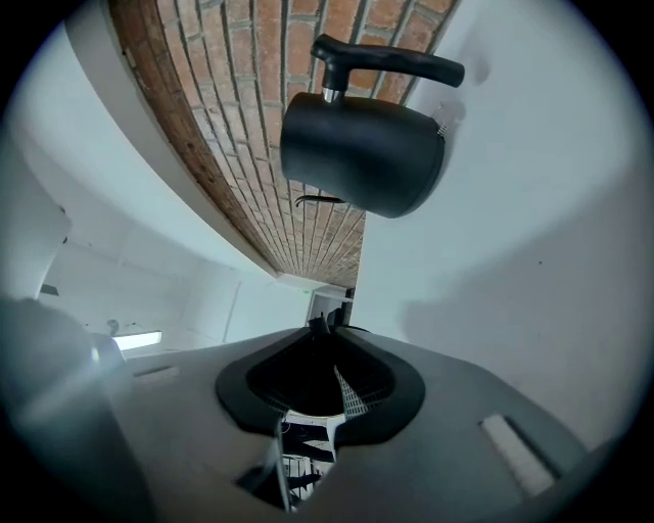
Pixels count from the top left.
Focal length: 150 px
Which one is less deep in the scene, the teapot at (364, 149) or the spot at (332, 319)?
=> the teapot at (364, 149)
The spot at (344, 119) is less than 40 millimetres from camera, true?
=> nope
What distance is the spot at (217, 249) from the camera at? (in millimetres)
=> 1260 millimetres
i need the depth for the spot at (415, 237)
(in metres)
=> 0.140 metres
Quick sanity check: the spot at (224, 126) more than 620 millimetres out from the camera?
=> nope
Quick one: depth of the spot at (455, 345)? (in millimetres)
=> 69 millimetres
